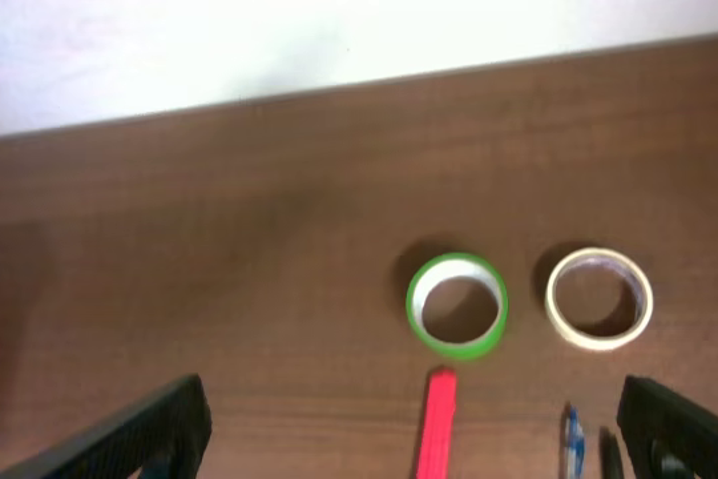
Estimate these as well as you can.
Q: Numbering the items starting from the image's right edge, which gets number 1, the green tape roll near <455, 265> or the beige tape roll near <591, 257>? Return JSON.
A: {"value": "the beige tape roll"}
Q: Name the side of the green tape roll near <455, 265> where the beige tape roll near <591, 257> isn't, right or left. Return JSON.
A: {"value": "left"}
